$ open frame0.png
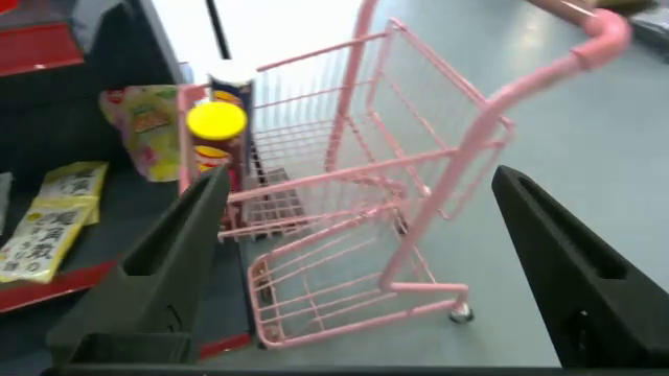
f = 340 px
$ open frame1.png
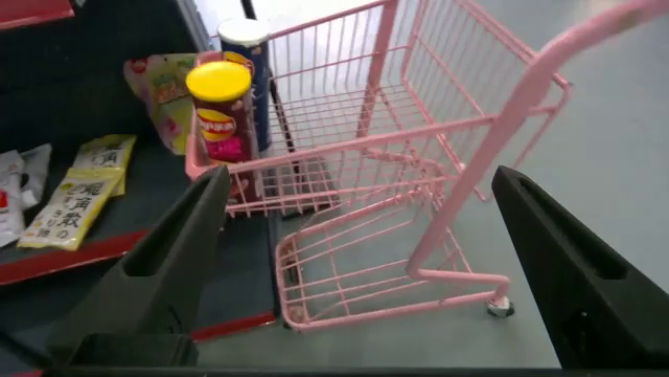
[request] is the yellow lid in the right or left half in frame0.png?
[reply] Left
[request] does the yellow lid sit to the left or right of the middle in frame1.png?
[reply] Left
